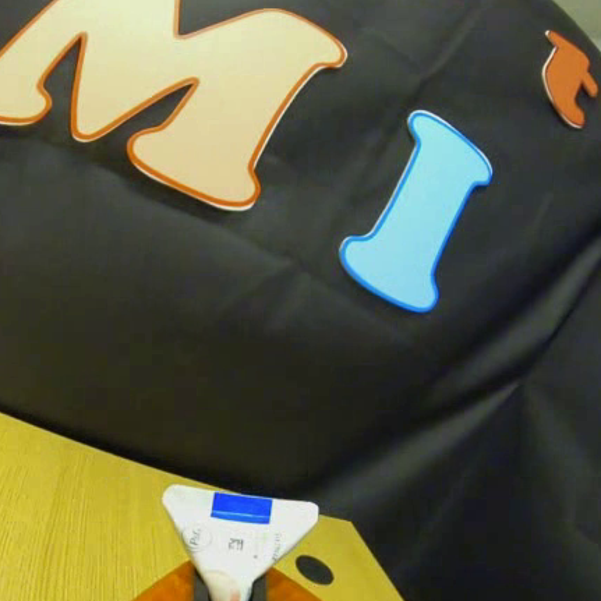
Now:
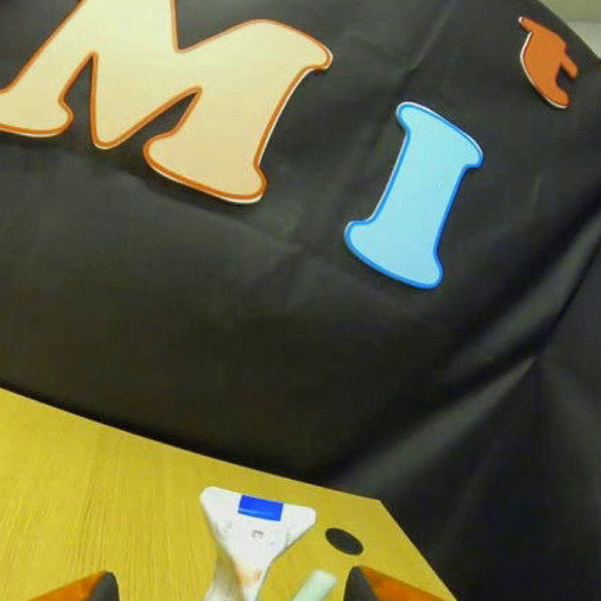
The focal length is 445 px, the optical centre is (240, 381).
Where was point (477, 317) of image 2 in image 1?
[466, 342]
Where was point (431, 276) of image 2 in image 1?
[425, 300]
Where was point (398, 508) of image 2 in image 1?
[368, 529]
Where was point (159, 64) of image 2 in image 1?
[155, 51]
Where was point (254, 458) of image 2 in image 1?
[223, 476]
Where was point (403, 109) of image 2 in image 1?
[415, 118]
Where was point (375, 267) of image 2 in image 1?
[368, 287]
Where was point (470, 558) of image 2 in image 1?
[436, 579]
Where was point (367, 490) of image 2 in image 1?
[340, 509]
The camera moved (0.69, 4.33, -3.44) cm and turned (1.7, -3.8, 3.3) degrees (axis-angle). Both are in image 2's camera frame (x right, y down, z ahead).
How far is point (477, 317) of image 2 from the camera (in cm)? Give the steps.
Same point in image 1: (466, 342)
Lens distortion: too large to triangulate
Depth by eye ≈ 64.4 cm
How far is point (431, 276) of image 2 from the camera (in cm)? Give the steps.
Same point in image 1: (425, 300)
Lens distortion: too large to triangulate
Depth by eye ≈ 58.8 cm
